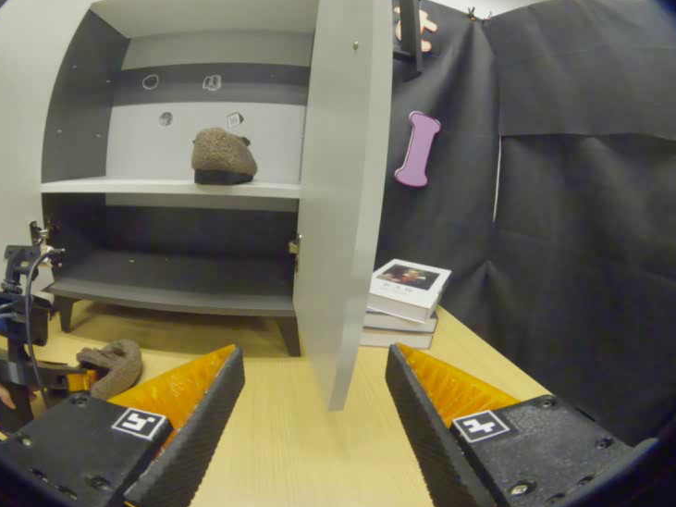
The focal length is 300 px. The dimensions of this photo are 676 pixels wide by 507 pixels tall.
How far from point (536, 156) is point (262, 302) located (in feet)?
3.297

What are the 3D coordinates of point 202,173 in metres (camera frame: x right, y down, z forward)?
(-0.177, -0.117, 0.342)

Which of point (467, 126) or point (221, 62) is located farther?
point (467, 126)

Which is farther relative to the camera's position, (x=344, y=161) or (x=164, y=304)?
(x=164, y=304)

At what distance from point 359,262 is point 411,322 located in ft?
1.386

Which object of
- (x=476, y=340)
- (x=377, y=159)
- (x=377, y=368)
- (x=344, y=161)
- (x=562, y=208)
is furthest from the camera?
(x=562, y=208)

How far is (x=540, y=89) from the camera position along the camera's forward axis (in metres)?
0.690

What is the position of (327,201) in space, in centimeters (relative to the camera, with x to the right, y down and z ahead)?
(-0.8, -5.0, 24.5)

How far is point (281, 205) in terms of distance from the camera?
0.656m

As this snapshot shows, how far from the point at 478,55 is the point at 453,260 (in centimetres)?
96.4

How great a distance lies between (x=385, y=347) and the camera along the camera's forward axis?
52.9 cm

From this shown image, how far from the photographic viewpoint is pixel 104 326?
0.430 metres

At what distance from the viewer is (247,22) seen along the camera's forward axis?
18.17 inches

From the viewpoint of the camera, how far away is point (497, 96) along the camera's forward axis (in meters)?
0.884

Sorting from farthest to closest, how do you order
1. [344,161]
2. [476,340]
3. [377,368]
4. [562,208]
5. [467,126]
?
[467,126] → [562,208] → [476,340] → [377,368] → [344,161]

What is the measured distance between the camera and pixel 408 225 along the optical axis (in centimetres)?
100.9

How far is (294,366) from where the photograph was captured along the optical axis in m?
0.446

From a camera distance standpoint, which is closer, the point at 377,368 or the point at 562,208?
the point at 377,368

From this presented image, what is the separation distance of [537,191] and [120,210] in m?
1.264

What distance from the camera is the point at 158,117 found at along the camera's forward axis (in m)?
0.536

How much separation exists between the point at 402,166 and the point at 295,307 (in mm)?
728

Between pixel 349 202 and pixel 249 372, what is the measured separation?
366 millimetres

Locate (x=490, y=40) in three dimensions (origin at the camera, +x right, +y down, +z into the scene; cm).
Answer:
(68.9, -100.3, 80.1)
